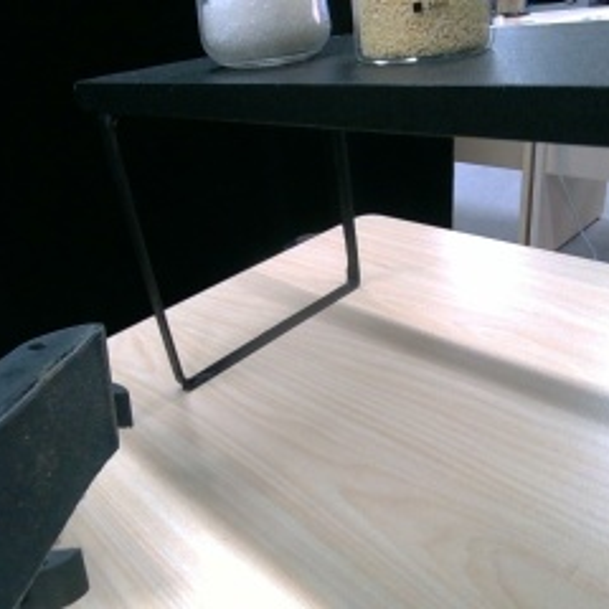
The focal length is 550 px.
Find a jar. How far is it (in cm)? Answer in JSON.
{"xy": [260, 31], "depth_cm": 25.9}
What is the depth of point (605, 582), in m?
0.249
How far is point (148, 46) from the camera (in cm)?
111.3
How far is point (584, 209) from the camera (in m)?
2.022
